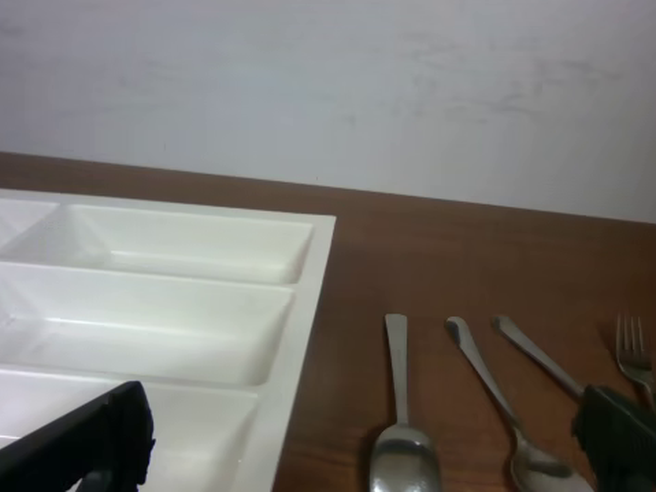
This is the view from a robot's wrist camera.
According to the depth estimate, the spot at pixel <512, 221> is 0.560 m from the camera.
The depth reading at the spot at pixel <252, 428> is 0.229 m.
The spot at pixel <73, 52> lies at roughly 0.611 m from the camera.
